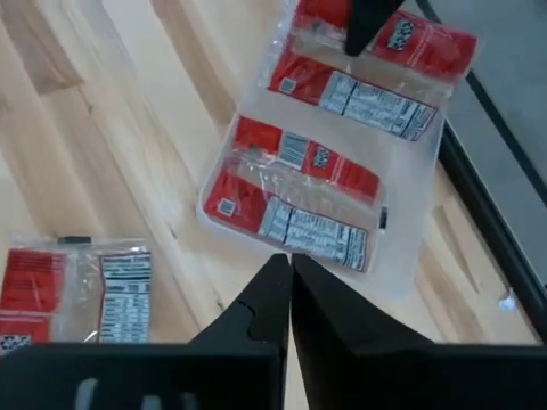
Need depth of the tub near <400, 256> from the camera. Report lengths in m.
About 0.385 m.
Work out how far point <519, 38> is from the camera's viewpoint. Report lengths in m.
About 1.998 m.
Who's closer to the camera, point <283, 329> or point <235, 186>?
Point <283, 329>.
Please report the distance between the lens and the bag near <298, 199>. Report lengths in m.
About 0.355 m.
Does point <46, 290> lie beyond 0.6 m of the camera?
No.
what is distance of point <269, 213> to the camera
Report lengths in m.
About 0.338 m.
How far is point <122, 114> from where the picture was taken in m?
About 0.331 m.
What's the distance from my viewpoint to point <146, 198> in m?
About 0.317 m.
